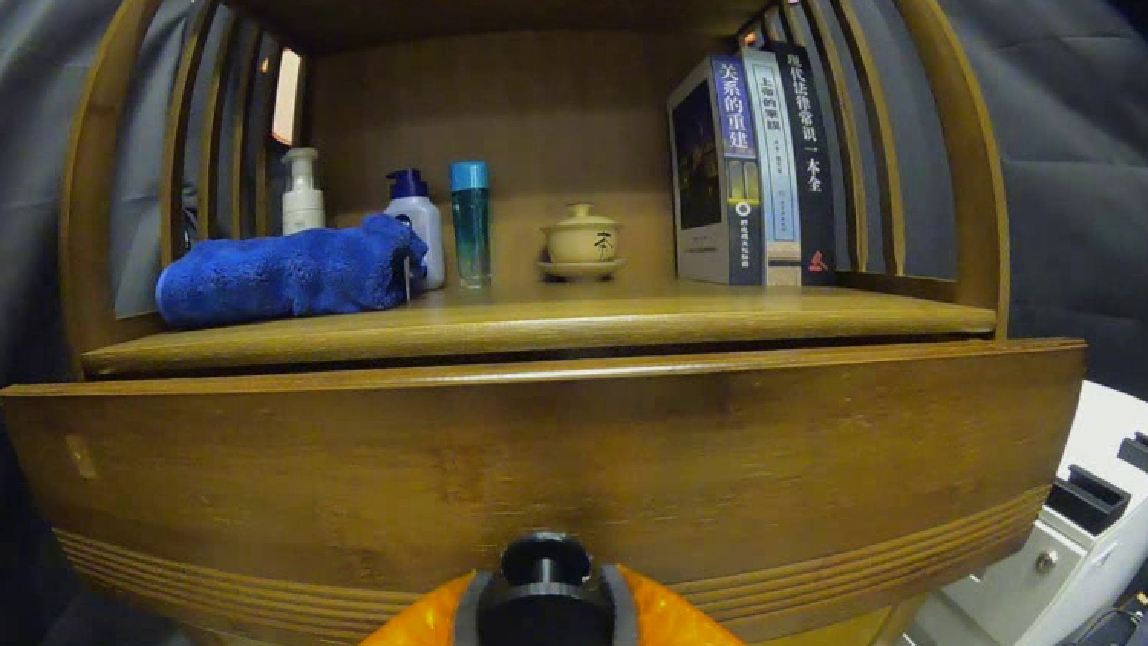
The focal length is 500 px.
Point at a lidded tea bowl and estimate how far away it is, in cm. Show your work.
Location: (580, 239)
Edge pixels: (544, 242), (619, 242)
Size in pixels = 619 − 544 = 75 px
Physical size ≈ 6.7 cm
Distance from the camera = focal length × physical size ÷ size in pixels = 500 × 6.7 ÷ 75 = 44.7 cm
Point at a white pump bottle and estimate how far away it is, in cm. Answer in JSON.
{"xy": [302, 192], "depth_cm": 40.2}
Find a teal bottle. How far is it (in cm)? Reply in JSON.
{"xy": [470, 222], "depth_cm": 42.9}
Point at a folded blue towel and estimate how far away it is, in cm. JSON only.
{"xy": [291, 273], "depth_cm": 24.3}
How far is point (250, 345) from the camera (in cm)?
18.9
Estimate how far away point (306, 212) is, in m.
0.407
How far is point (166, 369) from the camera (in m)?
0.191
